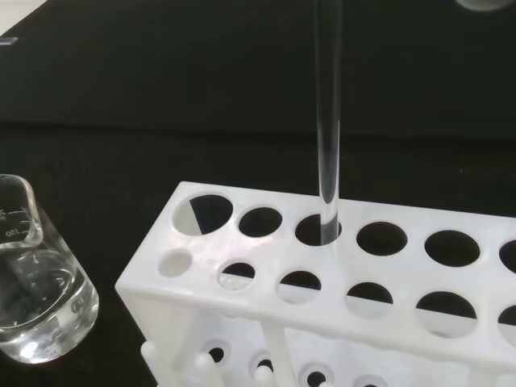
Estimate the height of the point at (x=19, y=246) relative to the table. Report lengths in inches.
approx. 3.6 in
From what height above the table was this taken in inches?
approx. 10.1 in
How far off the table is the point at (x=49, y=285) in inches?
approx. 1.7 in
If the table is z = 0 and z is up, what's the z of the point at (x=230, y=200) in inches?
approx. 3.5 in
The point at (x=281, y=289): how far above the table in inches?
approx. 3.3 in
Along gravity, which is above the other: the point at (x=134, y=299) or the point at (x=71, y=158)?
the point at (x=134, y=299)
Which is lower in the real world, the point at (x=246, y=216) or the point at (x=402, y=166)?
the point at (x=402, y=166)
